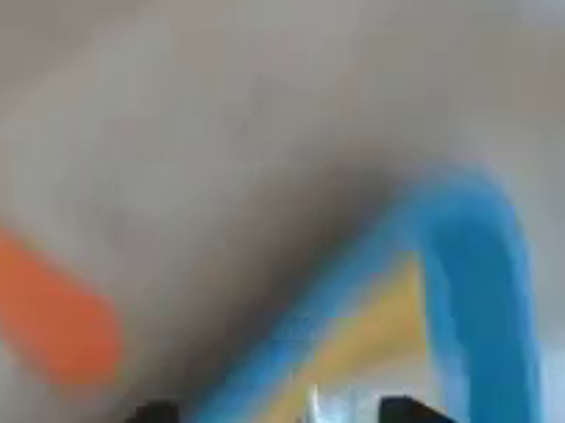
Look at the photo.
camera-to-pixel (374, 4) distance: 25.0cm
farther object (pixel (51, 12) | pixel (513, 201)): Pixel (513, 201)
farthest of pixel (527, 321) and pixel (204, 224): Pixel (527, 321)
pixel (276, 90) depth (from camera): 22.6cm
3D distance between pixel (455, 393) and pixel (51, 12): 22.6cm
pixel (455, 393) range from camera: 33.9cm
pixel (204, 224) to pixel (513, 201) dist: 16.4cm
